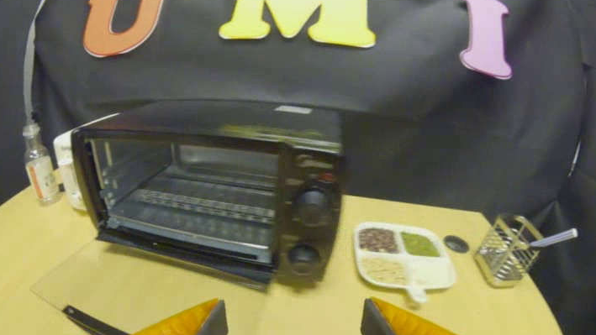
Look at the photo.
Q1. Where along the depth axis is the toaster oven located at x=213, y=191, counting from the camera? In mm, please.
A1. 438 mm.

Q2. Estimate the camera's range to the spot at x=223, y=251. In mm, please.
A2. 311 mm.

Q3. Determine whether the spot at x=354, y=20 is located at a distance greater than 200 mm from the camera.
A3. Yes.

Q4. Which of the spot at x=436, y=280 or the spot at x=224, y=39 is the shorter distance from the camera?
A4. The spot at x=436, y=280.

